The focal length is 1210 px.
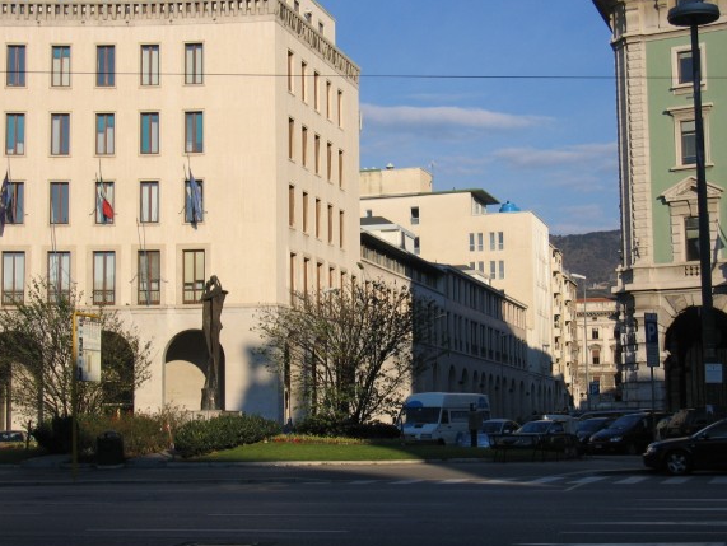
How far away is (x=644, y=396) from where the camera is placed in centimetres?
5282

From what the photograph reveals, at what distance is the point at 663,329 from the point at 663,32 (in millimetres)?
13066

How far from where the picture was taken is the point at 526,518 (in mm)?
16943

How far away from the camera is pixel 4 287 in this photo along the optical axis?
58639 mm

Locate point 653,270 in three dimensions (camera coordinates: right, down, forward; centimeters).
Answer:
(1255, -11, 5228)

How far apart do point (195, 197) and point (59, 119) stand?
8.13 meters

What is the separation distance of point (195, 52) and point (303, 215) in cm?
1000

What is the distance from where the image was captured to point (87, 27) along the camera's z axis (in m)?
59.8

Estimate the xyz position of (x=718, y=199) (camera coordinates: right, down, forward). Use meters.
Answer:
(15.27, -3.17, 52.02)

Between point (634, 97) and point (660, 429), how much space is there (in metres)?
18.8

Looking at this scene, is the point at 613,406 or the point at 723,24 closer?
the point at 723,24

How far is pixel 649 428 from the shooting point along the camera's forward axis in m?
44.4

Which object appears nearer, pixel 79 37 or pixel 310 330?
pixel 310 330

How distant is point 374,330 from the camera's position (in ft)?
152

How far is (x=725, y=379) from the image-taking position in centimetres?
5593

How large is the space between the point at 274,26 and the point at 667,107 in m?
19.5

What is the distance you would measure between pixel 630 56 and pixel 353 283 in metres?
16.0

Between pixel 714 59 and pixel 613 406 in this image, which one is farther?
pixel 613 406

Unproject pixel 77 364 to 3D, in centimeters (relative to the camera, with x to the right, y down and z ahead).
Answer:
(-780, 250, 3287)

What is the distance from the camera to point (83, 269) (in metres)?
58.8

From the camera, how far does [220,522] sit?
1723 cm
